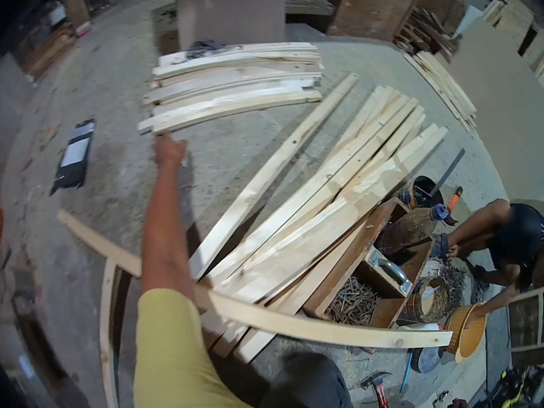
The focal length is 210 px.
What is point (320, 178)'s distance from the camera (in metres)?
0.53

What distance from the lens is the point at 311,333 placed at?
1.114 ft

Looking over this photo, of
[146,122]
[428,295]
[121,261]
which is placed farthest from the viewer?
[146,122]

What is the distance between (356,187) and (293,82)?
1.429 ft

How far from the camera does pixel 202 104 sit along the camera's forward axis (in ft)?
1.90

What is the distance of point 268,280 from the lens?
392 mm

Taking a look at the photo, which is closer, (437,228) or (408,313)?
(408,313)

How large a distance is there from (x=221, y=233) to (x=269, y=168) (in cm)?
18.7

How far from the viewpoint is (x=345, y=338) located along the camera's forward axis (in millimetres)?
321

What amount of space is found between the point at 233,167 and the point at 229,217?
0.549 ft

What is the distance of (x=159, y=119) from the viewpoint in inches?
21.70

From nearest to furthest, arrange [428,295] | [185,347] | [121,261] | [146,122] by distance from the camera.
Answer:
[185,347] → [121,261] → [428,295] → [146,122]

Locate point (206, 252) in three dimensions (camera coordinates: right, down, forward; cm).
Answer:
(-13.3, 9.8, 40.7)

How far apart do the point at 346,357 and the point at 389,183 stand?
0.49 meters

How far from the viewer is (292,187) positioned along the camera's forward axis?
21.64 inches

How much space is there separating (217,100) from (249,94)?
0.10 m

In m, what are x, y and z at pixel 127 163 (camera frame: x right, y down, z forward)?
(-0.434, -0.120, 0.517)

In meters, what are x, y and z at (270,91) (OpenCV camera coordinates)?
(-0.011, -0.371, 0.632)

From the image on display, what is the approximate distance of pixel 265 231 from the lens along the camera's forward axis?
47.4 centimetres

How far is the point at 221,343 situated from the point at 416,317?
461mm

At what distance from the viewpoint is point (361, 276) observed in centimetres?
47.1

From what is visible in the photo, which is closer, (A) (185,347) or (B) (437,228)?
(A) (185,347)
